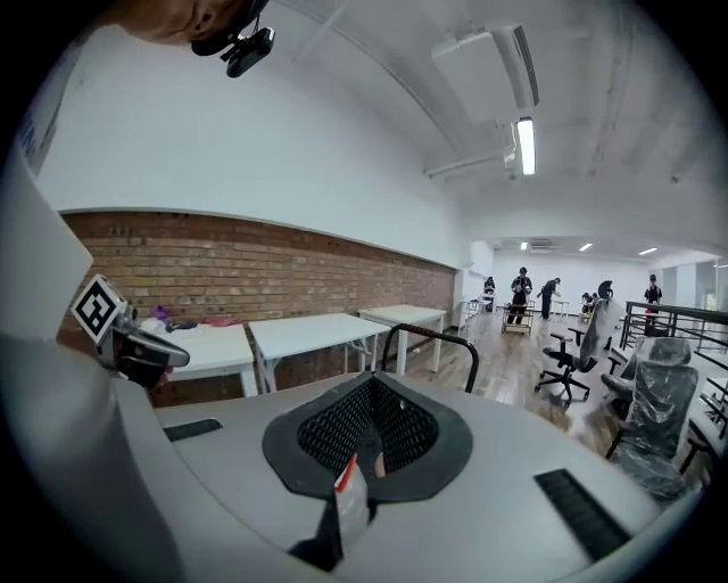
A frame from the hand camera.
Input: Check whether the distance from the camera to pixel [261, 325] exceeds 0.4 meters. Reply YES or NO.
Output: YES
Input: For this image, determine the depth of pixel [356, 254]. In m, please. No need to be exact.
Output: Approximately 1.66 meters
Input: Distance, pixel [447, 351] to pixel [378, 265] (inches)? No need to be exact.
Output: Approximately 71 inches
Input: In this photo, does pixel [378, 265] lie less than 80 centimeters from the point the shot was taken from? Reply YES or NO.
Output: NO
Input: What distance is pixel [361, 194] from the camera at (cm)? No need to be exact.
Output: Approximately 146 centimeters
